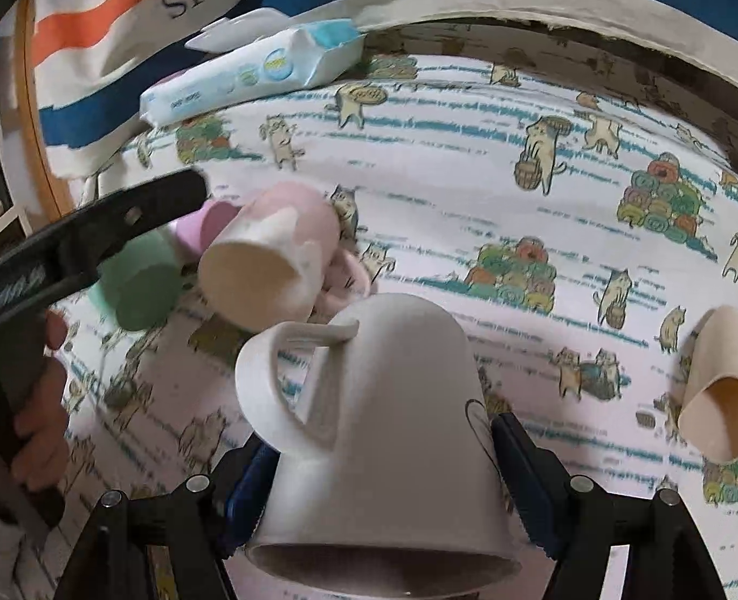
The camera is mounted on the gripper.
(1) So how far away from us is the point at (217,178) in this picture?
Solution: 29.7 cm.
(2) Say the depth of the point at (580,426).
Solution: 15.8 cm.
(3) Which is nearest the camera out of the point at (213,482) and the point at (246,120)?
Solution: The point at (213,482).
(4) Okay, the point at (415,516) versus the point at (474,95): which one's closer to the camera?
Solution: The point at (415,516).
(5) Range to the point at (132,197)?
Solution: 8.9 cm.
